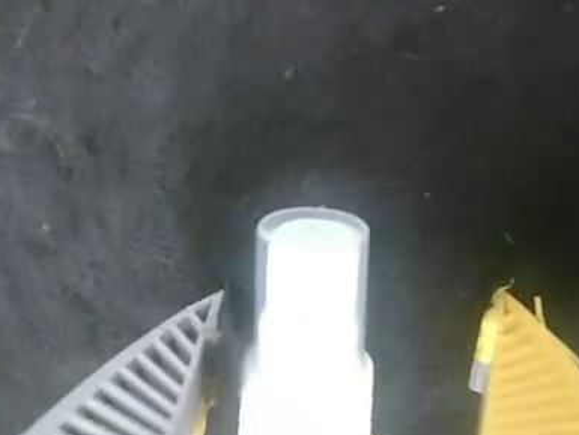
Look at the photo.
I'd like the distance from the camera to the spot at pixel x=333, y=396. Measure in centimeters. 11.0 centimeters
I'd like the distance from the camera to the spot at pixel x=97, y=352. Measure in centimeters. 12.6 centimeters
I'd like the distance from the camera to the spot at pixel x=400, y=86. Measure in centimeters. 10.5 centimeters
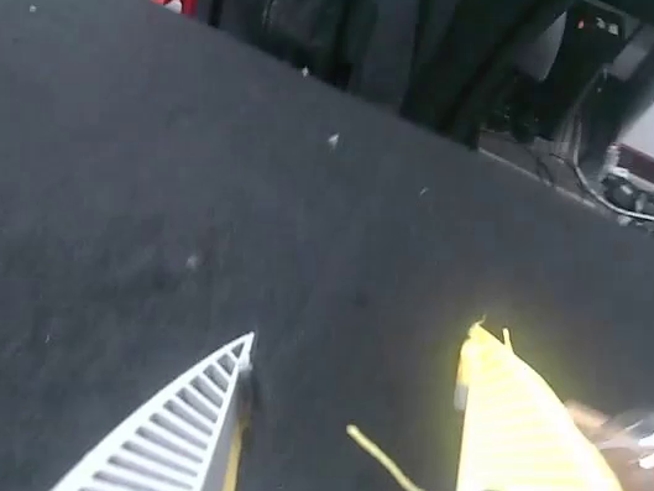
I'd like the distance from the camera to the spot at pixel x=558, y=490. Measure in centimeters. 8.3 centimeters
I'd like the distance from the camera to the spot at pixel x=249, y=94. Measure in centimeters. 42.2 centimeters
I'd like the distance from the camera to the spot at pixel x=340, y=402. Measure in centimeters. 29.3 centimeters
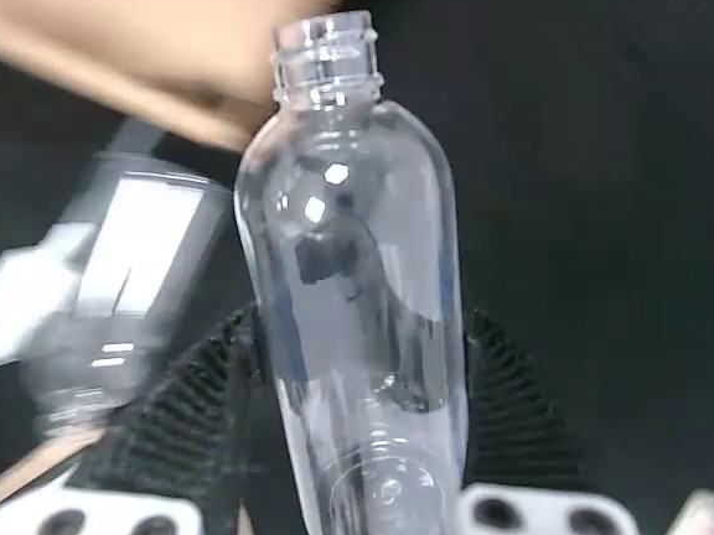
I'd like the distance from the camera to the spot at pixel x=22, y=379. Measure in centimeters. 23.1 centimeters
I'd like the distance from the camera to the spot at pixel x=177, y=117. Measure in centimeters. 20.3 centimeters
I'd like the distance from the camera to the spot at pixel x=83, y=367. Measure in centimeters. 23.3 centimeters
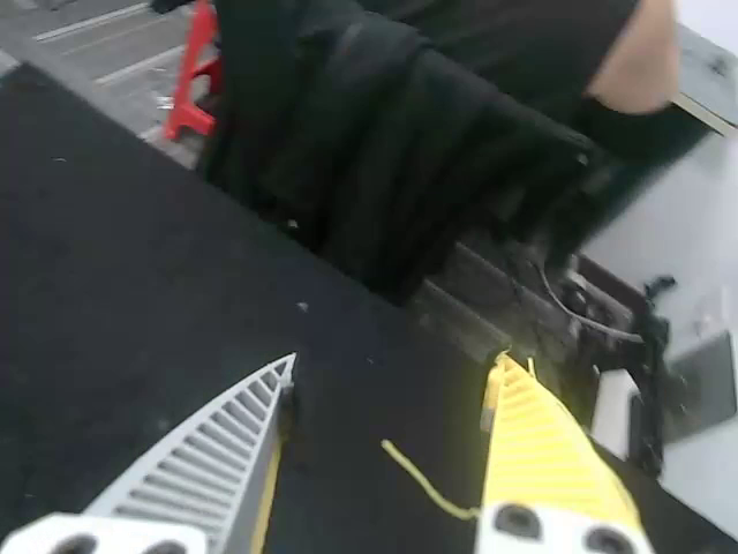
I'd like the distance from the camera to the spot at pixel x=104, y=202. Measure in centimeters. 46.7 centimeters
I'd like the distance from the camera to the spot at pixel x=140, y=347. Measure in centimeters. 40.2 centimeters
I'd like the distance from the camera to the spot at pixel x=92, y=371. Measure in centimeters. 38.0 centimeters
